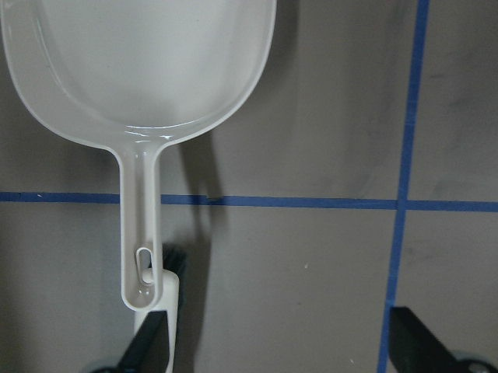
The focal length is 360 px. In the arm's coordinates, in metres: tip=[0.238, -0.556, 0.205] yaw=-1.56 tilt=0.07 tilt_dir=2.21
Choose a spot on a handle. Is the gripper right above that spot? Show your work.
Handle: at (138, 169)
Spot straight below the gripper: (274, 217)
Error right in the image ≈ -0.107 m
Error up in the image ≈ 0.056 m
Image right, in the arm's axes = (cos(yaw), sin(yaw)) = (cos(-1.56), sin(-1.56)) = (0.011, -1.000)
Image up, in the arm's axes = (-sin(yaw), cos(yaw)) = (1.000, 0.011)
Move = error right × image right + error up × image up = -0.107 × (0.011, -1.000) + 0.056 × (1.000, 0.011) = (0.055, 0.108) m
Goal = tip + move = (0.238, -0.556) + (0.055, 0.108) = (0.293, -0.448) m
Distance to move = √(0.055² + 0.108²) = 0.121 m
Lined up (within 0.02 m)? 0.121 ≥ 0.02, so no
